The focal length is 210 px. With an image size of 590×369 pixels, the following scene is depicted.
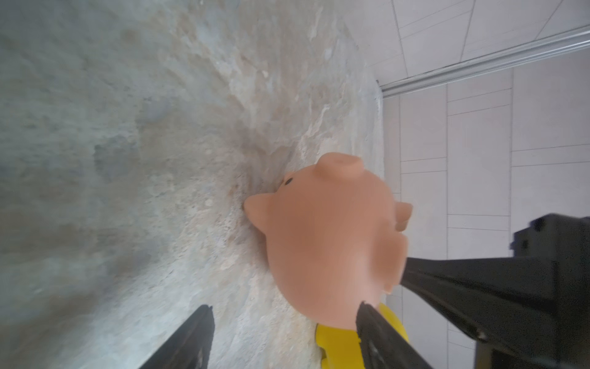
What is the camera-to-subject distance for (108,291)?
0.091 m

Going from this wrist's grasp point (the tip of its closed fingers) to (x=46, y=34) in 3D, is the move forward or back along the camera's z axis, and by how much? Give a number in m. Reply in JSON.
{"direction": "back", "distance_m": 0.018}

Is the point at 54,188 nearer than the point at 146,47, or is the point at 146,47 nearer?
the point at 54,188

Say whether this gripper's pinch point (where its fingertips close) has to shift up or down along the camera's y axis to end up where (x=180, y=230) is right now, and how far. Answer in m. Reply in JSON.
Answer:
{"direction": "up", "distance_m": 0.031}

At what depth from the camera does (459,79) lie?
1.904 feet

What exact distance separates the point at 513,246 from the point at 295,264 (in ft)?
0.475

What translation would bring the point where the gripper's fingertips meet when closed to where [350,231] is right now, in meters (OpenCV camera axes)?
(0.037, -0.030, 0.024)

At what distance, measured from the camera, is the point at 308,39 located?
246mm

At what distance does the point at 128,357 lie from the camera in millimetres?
97

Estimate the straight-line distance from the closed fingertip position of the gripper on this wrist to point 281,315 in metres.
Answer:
0.116

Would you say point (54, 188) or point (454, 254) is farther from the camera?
point (454, 254)

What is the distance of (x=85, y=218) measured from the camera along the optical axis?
8.6cm

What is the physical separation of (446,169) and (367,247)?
671mm

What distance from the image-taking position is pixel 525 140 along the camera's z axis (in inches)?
20.64

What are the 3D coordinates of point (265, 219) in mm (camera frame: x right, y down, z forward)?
(-15, 17, 149)

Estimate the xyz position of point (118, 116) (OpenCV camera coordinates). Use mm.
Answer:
(-77, -34, 95)

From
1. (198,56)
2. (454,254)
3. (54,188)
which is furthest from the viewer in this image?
(454,254)

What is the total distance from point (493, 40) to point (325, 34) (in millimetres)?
471

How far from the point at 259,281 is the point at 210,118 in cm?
12.3

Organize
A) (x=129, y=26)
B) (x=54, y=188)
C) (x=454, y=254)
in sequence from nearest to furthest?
(x=54, y=188)
(x=129, y=26)
(x=454, y=254)

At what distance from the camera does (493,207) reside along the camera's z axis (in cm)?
56.4

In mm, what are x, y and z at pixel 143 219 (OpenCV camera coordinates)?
(-71, 12, 103)

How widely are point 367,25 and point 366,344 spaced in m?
0.501

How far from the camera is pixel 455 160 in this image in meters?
0.605

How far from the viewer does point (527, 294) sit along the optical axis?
4.44 inches

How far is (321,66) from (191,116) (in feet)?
0.705

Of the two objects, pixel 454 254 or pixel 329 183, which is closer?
pixel 329 183
